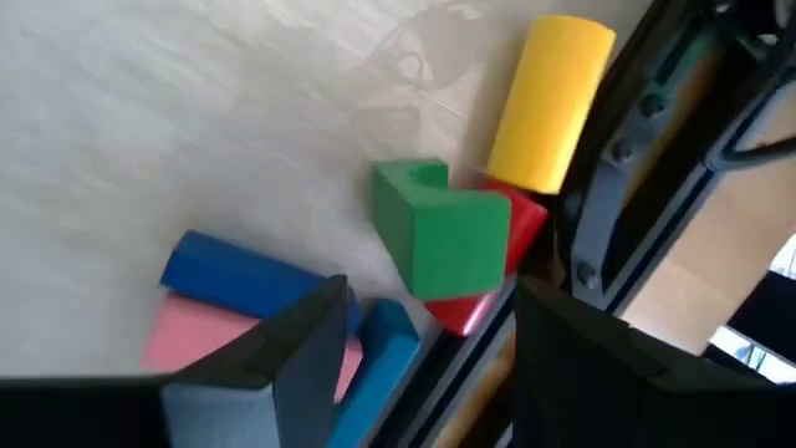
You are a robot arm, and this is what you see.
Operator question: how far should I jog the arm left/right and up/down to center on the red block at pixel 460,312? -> 0.6 in to the right and 1.5 in down, roughly.
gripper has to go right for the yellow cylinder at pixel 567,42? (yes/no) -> yes
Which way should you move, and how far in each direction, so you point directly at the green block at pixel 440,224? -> Move the gripper 0.1 in to the right and 0.4 in up.
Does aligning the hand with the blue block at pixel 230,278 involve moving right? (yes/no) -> no
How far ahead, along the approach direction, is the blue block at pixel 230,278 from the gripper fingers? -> 1.3 in ahead.
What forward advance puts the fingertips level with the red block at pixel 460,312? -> Around 2.0 in to go.
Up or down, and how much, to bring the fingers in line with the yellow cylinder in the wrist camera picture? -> Moving 2.6 in up aligns it.
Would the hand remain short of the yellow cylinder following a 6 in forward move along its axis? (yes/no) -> no
